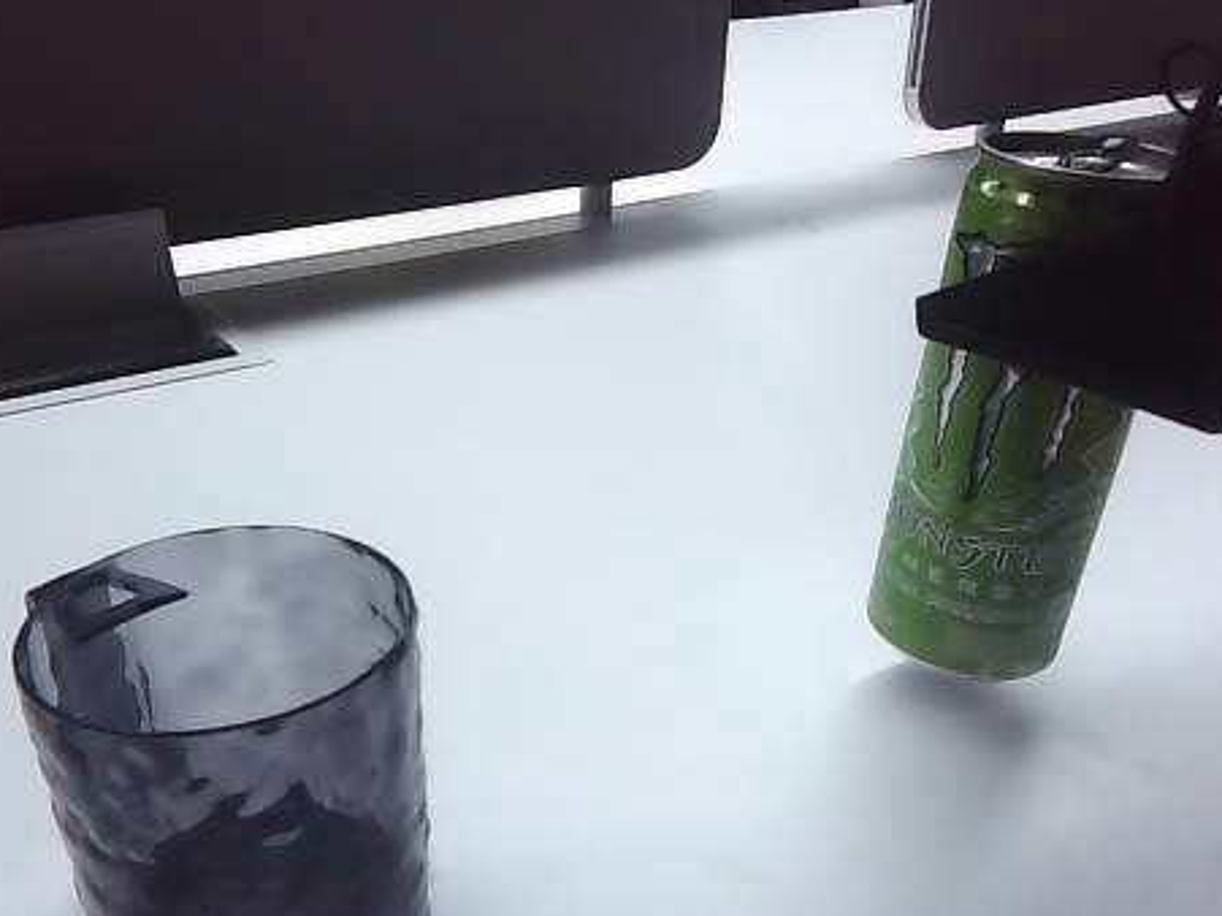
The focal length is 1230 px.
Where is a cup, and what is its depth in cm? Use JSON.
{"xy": [231, 803], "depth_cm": 22.1}
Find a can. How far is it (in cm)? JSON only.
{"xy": [998, 502], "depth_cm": 32.8}
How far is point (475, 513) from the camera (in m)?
0.487
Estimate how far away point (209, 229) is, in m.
0.703
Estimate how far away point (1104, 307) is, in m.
0.287
